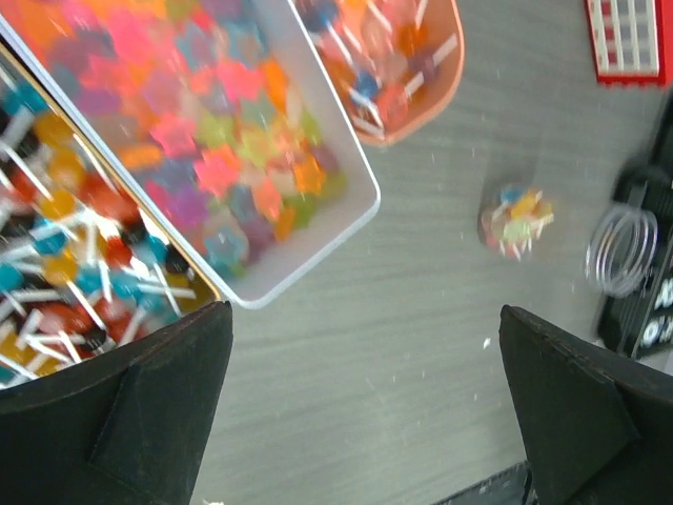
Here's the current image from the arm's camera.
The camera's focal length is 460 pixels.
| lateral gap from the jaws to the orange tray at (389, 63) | 1.3 cm right. |
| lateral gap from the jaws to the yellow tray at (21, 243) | 15.6 cm left. |
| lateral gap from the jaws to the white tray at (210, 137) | 8.1 cm left. |
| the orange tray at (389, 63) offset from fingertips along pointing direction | 18.9 cm. |
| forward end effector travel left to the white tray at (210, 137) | 11.5 cm. |
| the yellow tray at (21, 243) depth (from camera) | 20.4 cm. |
